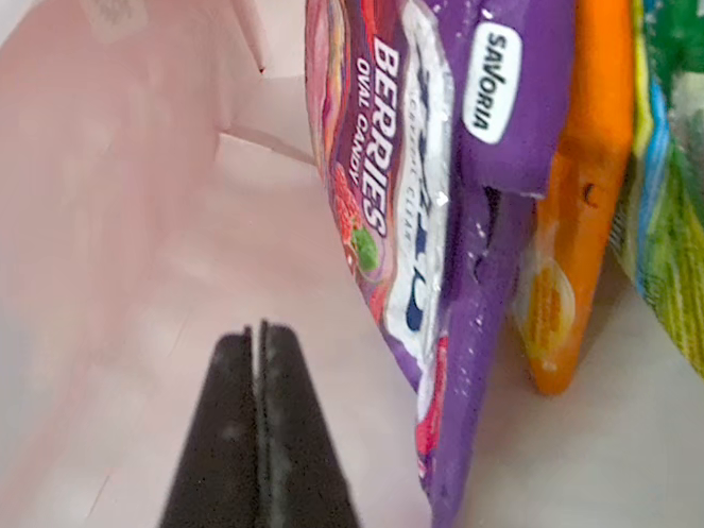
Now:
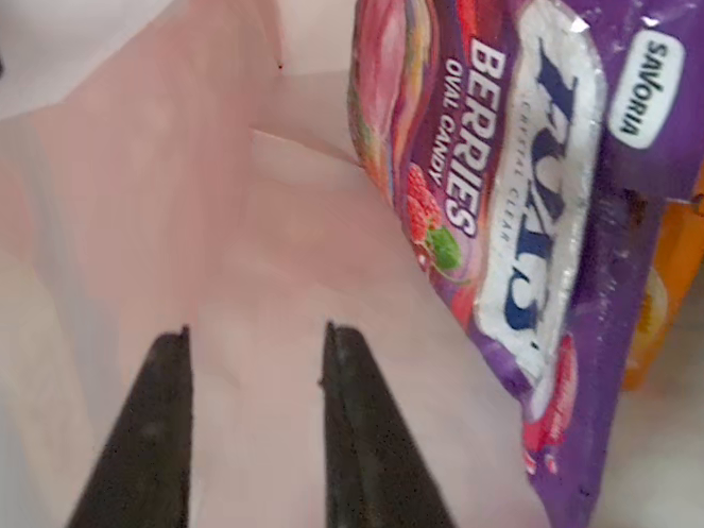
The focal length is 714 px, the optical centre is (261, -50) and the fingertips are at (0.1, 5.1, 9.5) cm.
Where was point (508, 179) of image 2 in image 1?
[406, 177]
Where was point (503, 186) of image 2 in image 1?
[403, 185]
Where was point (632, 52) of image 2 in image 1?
[475, 45]
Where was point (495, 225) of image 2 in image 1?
[399, 224]
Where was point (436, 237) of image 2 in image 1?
[359, 238]
